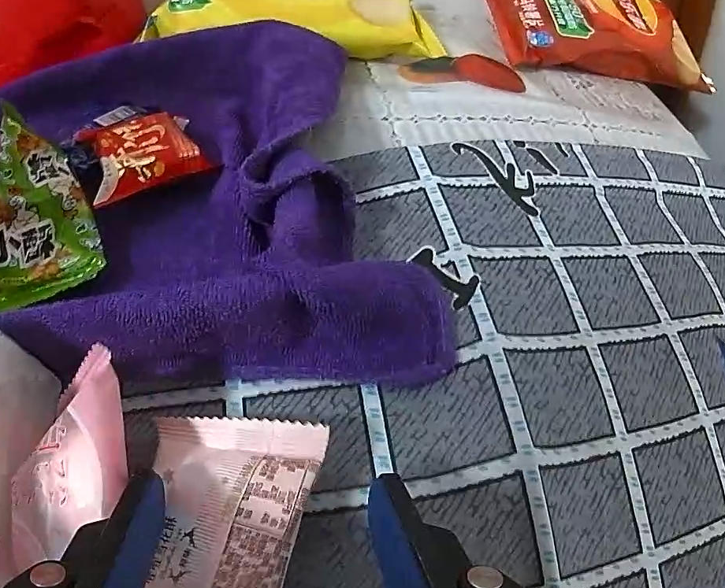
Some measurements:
(1) Quick one: depth of the spot at (575, 526)?
Solution: The camera is 4.8 in from the spot at (575, 526).
(2) Depth of the orange-red chip bag near (589, 20) minus depth of the spot at (388, 361)?
Solution: Estimated 5.4 in.
(3) What's the distance between the red packet near (143, 153) and the yellow chip bag near (297, 0)?
Solution: It's about 6.2 in.
(4) Please report the distance between the lens and the spot at (288, 194).
Solution: Looks like 5.8 in.
(5) What is the direct line distance between the pale pink snack packet near (238, 549) and the grey checked cloth near (612, 327)?
Solution: Approximately 5.8 in.
(6) For the log: distance between the green triangular packet near (33, 224) and the spot at (84, 190)?
Solution: Looks like 1.2 in.
(7) Let me check the distance from the orange-red chip bag near (589, 20) to the spot at (388, 361).
Solution: Roughly 12.1 in in a straight line.
